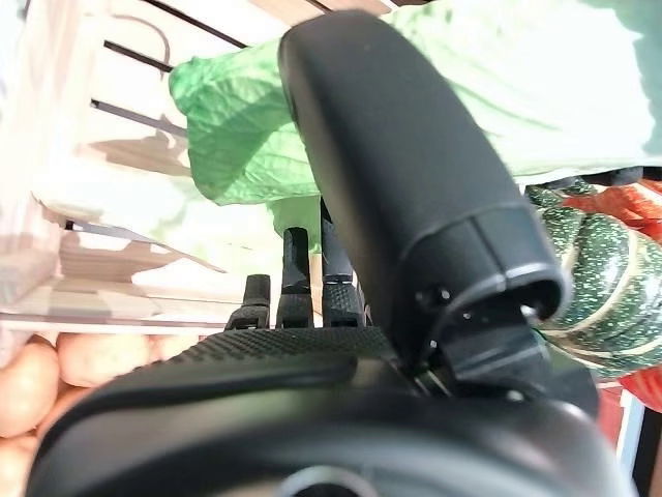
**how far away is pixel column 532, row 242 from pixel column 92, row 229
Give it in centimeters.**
44.5 centimeters

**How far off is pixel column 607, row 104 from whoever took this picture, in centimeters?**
9.8 centimeters

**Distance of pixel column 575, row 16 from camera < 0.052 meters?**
No

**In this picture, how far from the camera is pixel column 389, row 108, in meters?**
0.063 meters

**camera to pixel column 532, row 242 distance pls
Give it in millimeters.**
53 millimeters

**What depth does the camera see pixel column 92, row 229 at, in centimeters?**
37.1 centimeters

